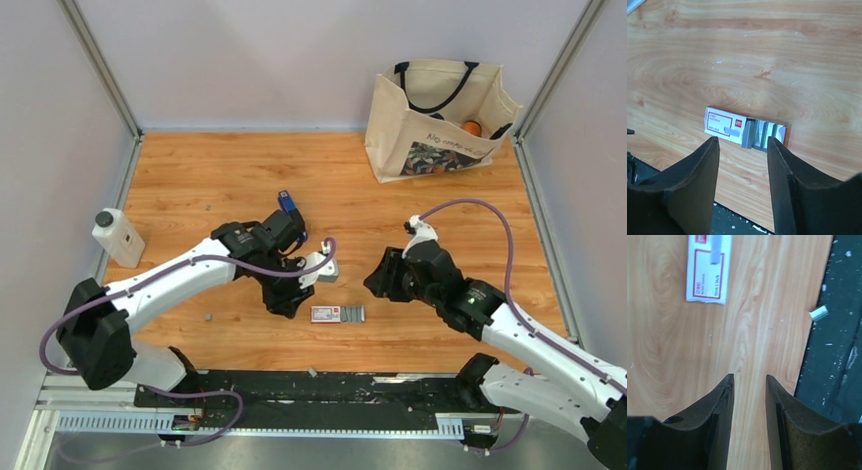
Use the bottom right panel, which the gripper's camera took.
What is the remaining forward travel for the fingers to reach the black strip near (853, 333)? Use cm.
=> 11.1 cm
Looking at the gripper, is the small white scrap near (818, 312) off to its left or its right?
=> right
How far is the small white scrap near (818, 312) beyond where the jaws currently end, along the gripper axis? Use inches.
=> 4.5 in
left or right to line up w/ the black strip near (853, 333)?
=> right
